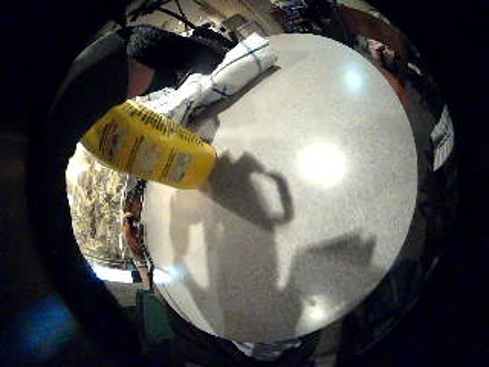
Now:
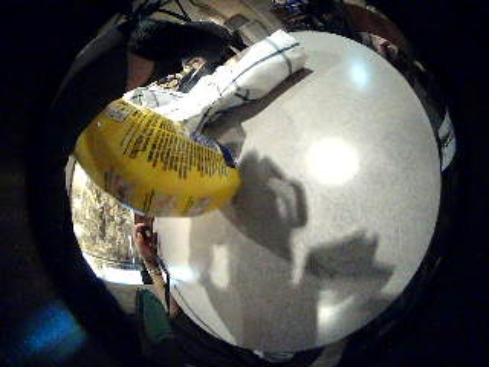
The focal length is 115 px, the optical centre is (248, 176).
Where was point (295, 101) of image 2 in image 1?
[261, 93]
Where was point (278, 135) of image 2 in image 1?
[243, 121]
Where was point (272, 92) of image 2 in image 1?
[245, 87]
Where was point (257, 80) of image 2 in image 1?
[231, 77]
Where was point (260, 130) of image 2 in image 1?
[231, 119]
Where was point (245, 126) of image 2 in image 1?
[221, 117]
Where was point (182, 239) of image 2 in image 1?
[164, 223]
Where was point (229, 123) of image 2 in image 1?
[208, 114]
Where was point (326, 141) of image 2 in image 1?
[278, 121]
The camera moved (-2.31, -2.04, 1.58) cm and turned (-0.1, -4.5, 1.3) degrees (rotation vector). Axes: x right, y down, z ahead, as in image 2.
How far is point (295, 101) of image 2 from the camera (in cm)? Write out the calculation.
In image 1: (261, 93)
Lens distortion: too large to triangulate
Depth by eye ~ 8.8 cm
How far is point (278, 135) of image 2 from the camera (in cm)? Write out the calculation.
In image 1: (243, 121)
Lens distortion: small
Corrected for the turn = (243, 121) rotated by (0.1, 4.5, -1.3) degrees = (251, 121)
Shift in x = 251 - 278 = -27 px
Pixels from centre = 251 - 248 = 3 px
Depth = (focal length * move right - pixels from centre * move ahead) / shift = (115 * (-2.31) - 3 * 1.58) / (-27) = (-265.65 - 4.74) / (-27) = -270.39 / (-27) = 10.0 cm
